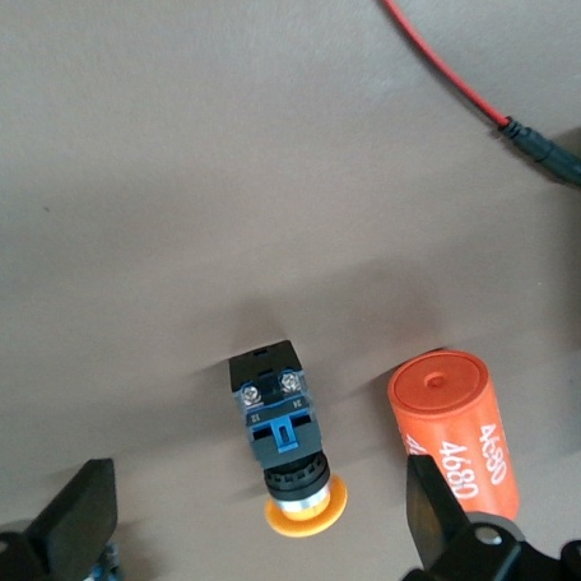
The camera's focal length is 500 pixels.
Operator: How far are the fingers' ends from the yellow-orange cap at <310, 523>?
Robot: 7.1 centimetres
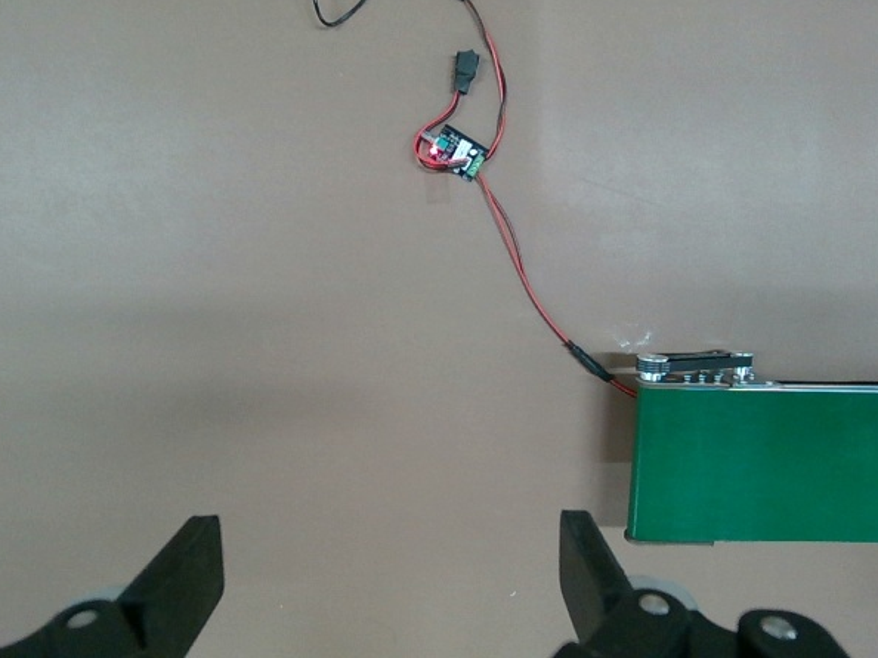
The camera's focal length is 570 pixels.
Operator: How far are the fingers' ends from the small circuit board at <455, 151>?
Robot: 43.8 centimetres
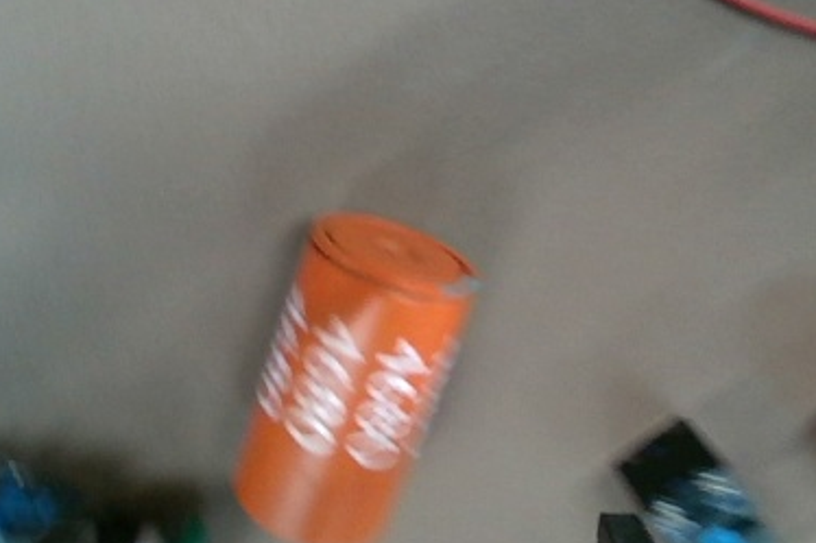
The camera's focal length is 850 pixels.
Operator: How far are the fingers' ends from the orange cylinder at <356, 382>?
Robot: 5.0 centimetres
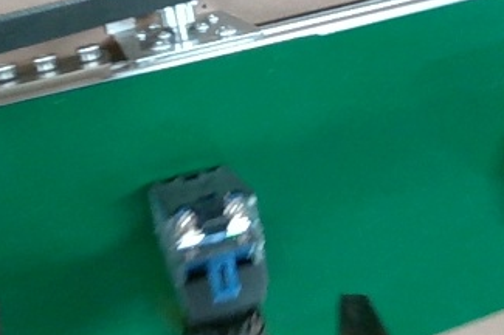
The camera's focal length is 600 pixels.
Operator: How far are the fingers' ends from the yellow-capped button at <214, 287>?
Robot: 2.8 centimetres
